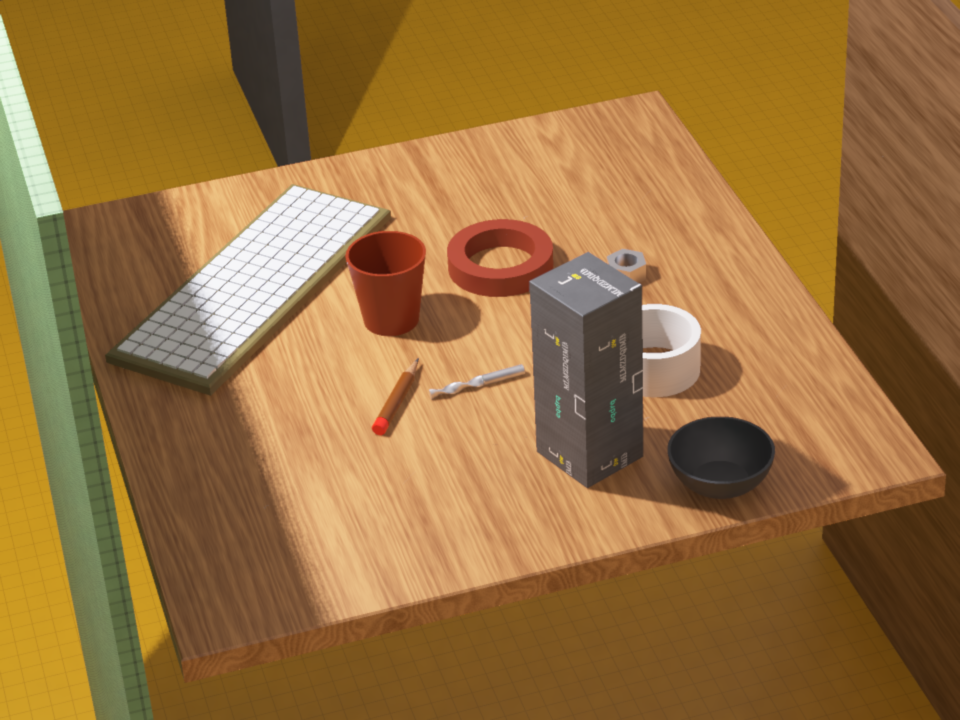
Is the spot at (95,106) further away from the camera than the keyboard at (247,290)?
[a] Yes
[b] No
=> [a] Yes
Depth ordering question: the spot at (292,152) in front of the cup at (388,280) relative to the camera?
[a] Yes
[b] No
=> [b] No
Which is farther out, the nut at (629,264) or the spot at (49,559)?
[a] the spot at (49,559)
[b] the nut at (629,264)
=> [a] the spot at (49,559)
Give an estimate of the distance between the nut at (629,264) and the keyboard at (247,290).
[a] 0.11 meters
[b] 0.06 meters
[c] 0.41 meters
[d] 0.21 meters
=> [c] 0.41 meters
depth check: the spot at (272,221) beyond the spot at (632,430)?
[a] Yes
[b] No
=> [a] Yes
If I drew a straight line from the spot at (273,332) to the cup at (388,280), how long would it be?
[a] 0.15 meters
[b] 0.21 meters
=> [a] 0.15 meters
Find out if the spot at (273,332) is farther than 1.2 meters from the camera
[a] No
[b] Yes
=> [b] Yes
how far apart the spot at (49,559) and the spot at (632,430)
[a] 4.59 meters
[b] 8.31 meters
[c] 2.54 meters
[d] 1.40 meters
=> [d] 1.40 meters
